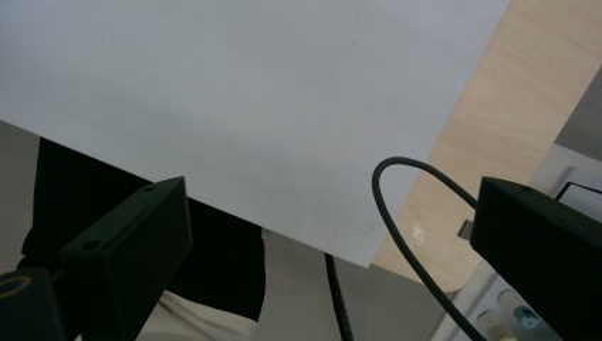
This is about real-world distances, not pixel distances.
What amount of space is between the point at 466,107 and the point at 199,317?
46.5cm

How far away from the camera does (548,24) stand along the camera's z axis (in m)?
0.296

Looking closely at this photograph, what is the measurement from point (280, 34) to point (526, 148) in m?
0.278

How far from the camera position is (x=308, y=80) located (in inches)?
11.66

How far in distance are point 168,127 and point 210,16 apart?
0.374 feet

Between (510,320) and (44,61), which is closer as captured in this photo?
(44,61)

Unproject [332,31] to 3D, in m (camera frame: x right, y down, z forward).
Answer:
(0.030, -0.128, 0.286)

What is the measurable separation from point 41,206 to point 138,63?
0.353 metres

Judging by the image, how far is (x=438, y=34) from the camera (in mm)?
285

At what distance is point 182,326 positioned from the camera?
0.466 meters

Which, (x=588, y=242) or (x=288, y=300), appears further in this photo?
(x=288, y=300)

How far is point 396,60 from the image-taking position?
0.290m

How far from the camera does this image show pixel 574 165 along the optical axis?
0.993m

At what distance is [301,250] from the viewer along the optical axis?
111.2 cm

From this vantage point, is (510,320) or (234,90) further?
(510,320)

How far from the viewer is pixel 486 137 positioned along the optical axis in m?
0.321

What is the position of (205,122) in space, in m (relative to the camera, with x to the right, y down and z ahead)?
(-0.095, -0.047, 0.308)

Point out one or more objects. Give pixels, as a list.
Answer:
- black cable [389,220]
